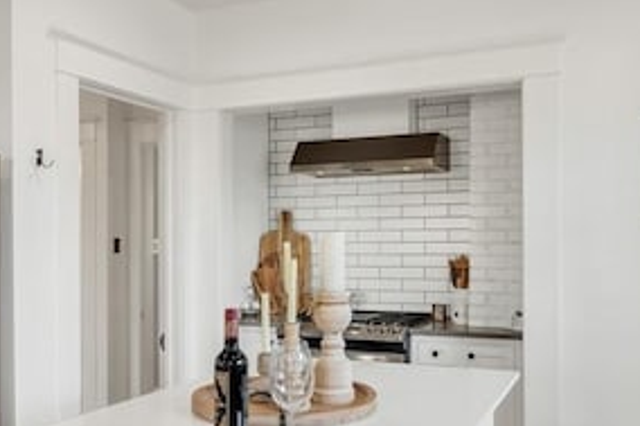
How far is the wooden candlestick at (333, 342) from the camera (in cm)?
197.2
